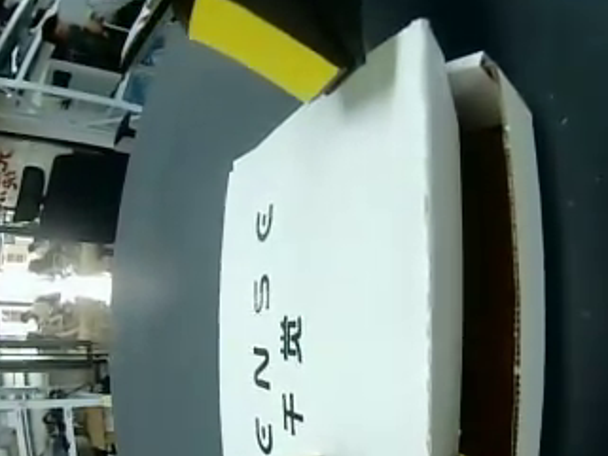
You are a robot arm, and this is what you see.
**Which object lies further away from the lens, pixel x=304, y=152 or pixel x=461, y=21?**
Pixel x=461, y=21.

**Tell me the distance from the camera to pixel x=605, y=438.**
0.087 metres.

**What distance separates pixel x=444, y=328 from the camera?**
0.090 metres.

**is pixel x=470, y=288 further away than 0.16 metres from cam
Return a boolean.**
False

